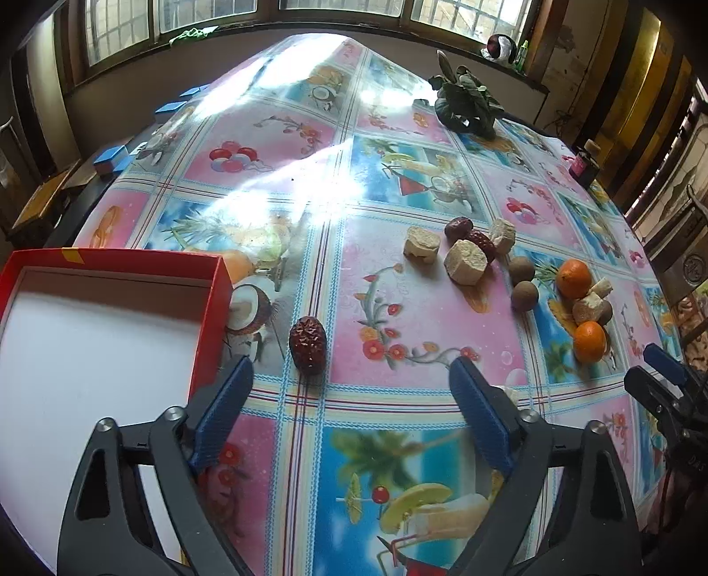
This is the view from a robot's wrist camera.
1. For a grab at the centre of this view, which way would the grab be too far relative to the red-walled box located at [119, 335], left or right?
right
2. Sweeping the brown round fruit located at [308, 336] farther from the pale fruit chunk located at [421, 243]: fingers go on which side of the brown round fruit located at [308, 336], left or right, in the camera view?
right
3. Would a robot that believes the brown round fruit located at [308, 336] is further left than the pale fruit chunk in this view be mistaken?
no
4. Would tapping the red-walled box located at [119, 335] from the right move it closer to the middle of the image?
no
